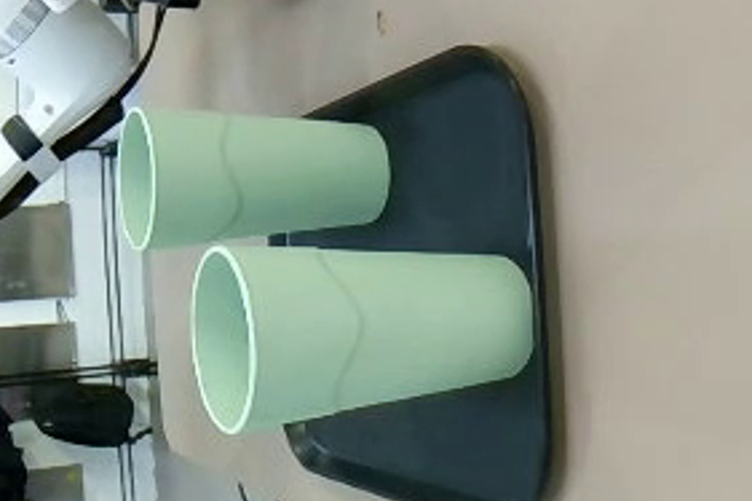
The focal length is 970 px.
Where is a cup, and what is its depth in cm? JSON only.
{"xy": [301, 330], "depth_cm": 41.6}
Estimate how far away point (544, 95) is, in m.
0.465
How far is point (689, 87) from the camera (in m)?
0.378
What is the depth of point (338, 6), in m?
0.653
